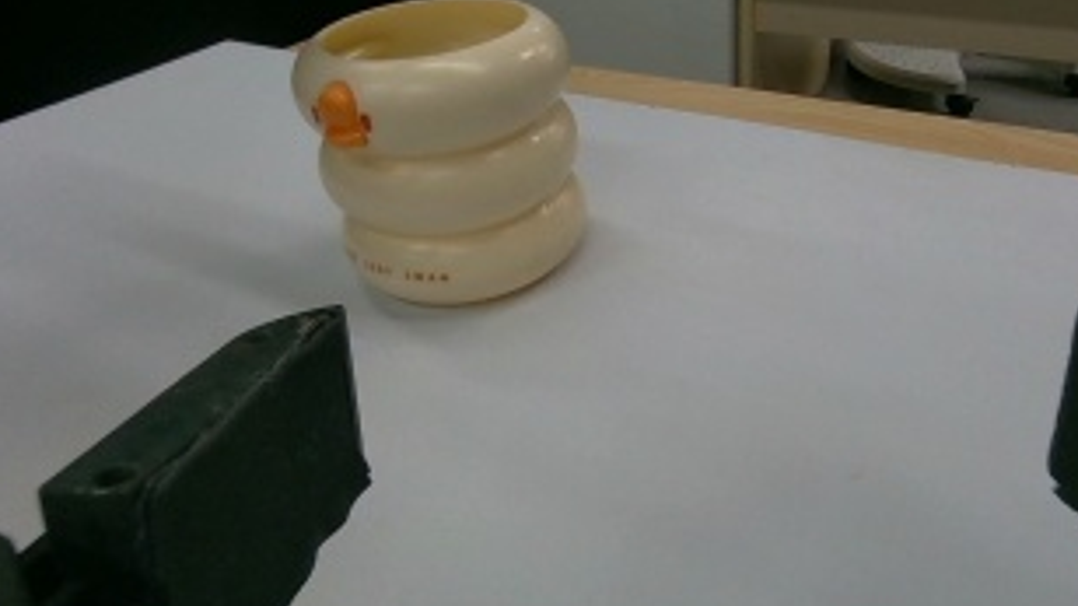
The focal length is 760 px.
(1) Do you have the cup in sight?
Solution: yes
